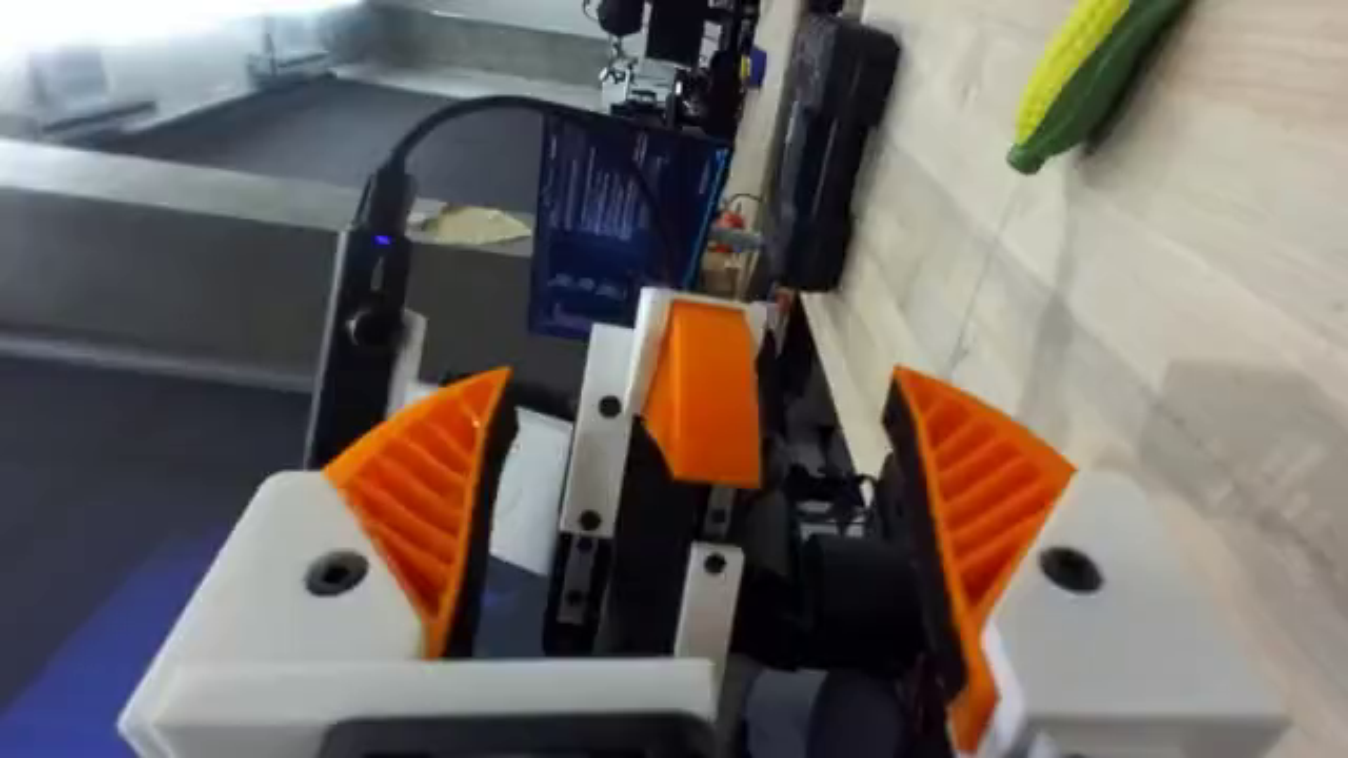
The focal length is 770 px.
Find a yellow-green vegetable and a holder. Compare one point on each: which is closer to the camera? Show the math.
Yellow-green vegetable: pixel (1096, 62), depth ≈ 28.6 cm
Holder: pixel (601, 430), depth ≈ 25.0 cm
Comparison: 25.0 < 28.6
Closer: holder
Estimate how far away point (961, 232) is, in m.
0.426
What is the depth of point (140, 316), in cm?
203.3
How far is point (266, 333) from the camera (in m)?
2.055
